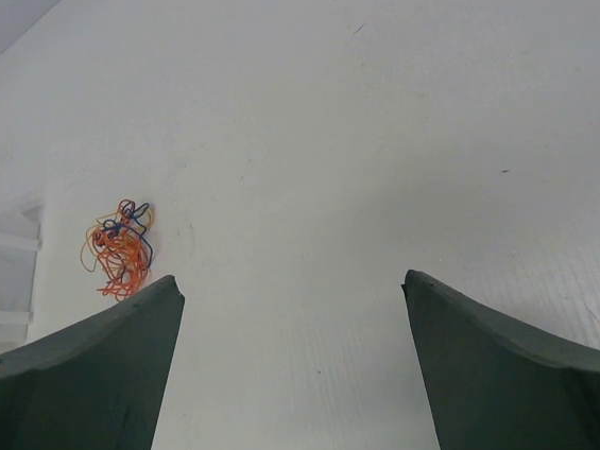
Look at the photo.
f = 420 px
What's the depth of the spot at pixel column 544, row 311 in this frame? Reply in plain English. Somewhere near 23.6cm.
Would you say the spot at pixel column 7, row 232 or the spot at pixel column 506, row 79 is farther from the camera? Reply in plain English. It's the spot at pixel column 7, row 232.
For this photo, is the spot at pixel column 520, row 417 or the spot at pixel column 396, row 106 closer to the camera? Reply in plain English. The spot at pixel column 520, row 417 is nearer.
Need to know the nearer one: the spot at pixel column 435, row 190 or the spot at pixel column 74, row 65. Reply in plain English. The closer one is the spot at pixel column 435, row 190.
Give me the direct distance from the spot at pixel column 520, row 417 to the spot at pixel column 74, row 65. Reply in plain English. Best guess: 66.9cm.
